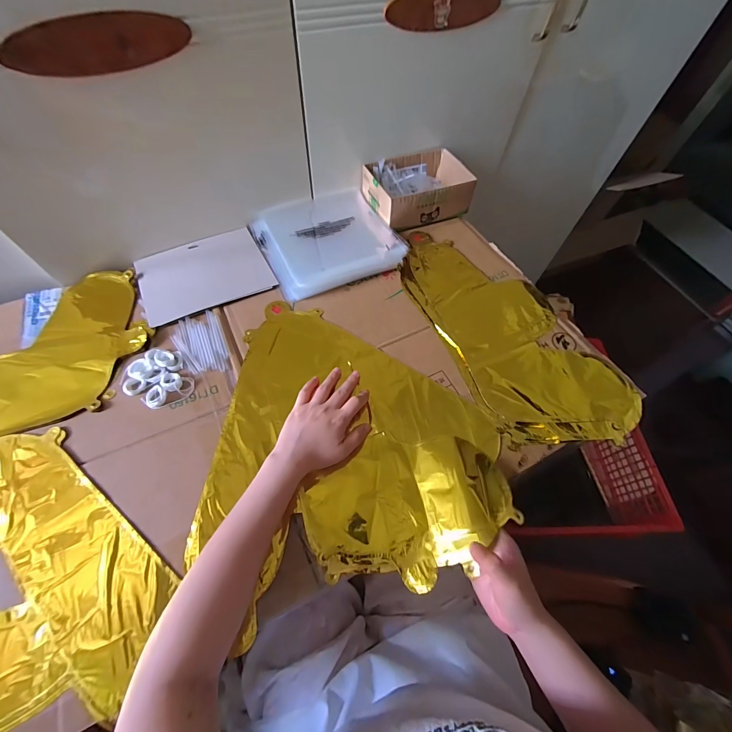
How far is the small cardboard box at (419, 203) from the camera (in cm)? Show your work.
Edges: (365, 200), (474, 175)
Real size ≈ 21.9 cm
Size in the image = √((474 − 365)² + (200 − 175)²) = 112 px
Focal length ≈ 330 px
Depth = focal length × real size / size in the image = 330 × 21.9 / 112 = 64.5 cm
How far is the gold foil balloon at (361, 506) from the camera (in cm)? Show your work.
Edges: (194, 517), (522, 517)
Real size ≈ 43.4 cm
Size in the image = 522 − 194 = 328 px
Depth = focal length × real size / size in the image = 330 × 43.4 / 328 = 43.7 cm
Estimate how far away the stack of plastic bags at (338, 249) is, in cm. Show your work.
Edges: (266, 260), (384, 221)
Real size ≈ 22.7 cm
Size in the image = √((384 − 266)² + (260 − 221)²) = 124 px
Depth = focal length × real size / size in the image = 330 × 22.7 / 124 = 60.4 cm
